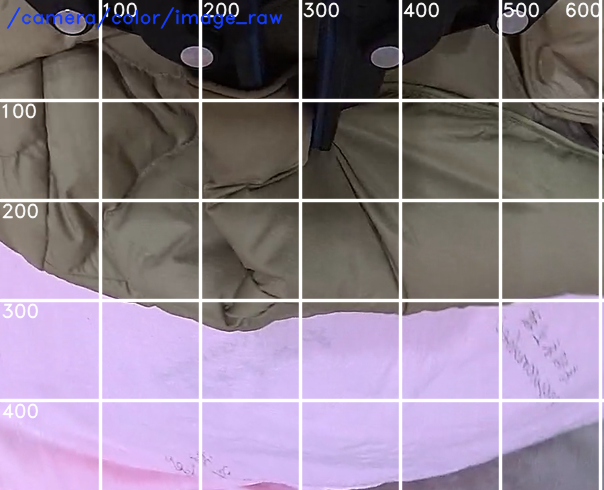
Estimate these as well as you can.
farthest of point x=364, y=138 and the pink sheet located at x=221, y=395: pink sheet located at x=221, y=395
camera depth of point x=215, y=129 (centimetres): 9.3
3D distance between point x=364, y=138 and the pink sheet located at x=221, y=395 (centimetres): 14.3
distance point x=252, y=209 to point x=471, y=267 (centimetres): 6.7
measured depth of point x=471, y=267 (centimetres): 11.8
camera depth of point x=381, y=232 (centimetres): 11.1
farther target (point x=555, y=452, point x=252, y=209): point x=555, y=452
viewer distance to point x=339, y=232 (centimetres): 11.0
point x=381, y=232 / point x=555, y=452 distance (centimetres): 32.6
